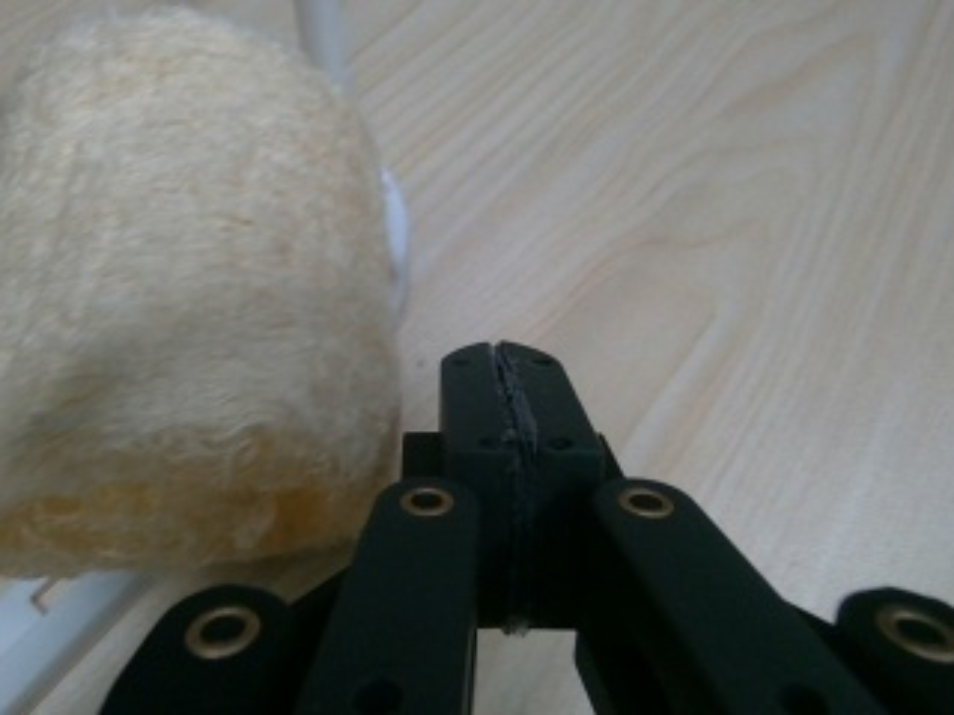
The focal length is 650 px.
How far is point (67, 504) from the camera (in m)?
0.082
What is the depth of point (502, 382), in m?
0.095
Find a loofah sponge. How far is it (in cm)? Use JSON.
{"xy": [156, 427], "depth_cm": 7.7}
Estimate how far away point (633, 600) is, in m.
0.062
